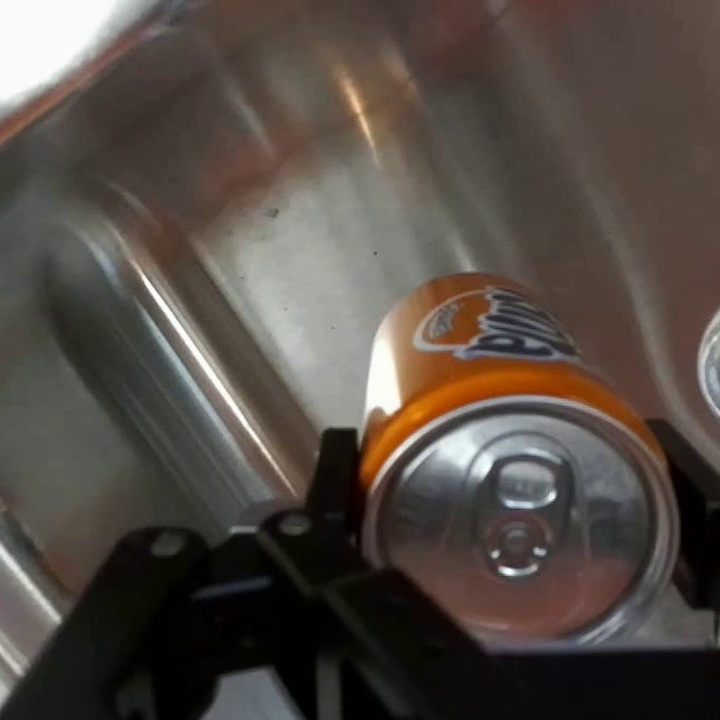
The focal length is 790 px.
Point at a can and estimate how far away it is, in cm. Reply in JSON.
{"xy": [521, 512], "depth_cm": 13.9}
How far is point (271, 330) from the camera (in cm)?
28.3
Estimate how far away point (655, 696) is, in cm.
8.6
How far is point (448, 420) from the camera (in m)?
0.135
